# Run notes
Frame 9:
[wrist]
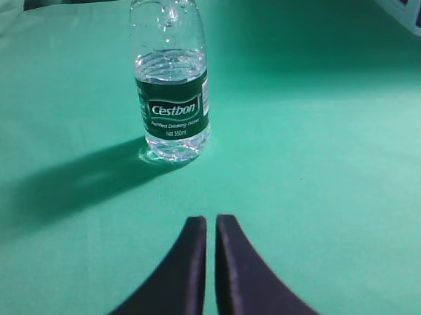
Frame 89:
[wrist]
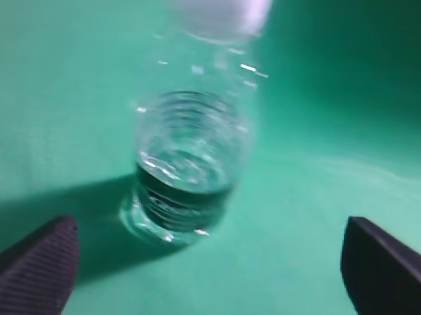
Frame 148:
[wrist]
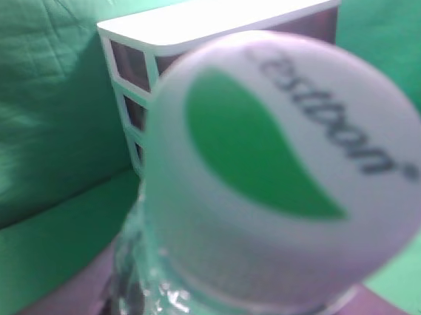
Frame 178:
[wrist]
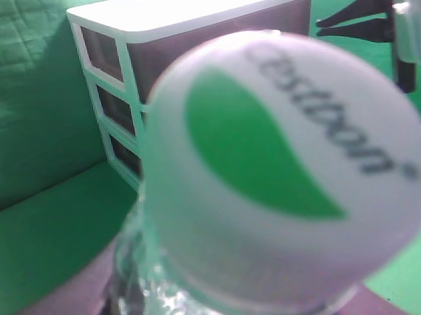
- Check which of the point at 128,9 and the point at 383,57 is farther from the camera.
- The point at 383,57 is more distant.
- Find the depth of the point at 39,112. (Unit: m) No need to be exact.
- About 0.63 m.
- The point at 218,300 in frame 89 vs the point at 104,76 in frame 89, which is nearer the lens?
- The point at 218,300 in frame 89 is closer to the camera.
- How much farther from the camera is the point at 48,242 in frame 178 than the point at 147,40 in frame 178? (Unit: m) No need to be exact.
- By about 0.12 m.
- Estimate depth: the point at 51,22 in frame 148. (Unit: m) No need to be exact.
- The depth is 0.57 m.
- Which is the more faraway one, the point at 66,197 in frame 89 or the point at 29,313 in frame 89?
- The point at 66,197 in frame 89 is the more distant one.
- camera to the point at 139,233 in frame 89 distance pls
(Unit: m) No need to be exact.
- 0.24 m.
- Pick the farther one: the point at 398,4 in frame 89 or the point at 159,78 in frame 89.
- The point at 398,4 in frame 89, I'd say.
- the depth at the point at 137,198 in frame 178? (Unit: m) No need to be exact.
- The camera is 0.64 m from the point at 137,198 in frame 178.
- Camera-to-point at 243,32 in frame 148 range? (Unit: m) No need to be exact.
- That's 0.49 m.
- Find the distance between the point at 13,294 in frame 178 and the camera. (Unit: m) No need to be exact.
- About 0.49 m from the camera.
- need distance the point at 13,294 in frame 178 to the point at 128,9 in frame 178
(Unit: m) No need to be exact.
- roughly 0.43 m
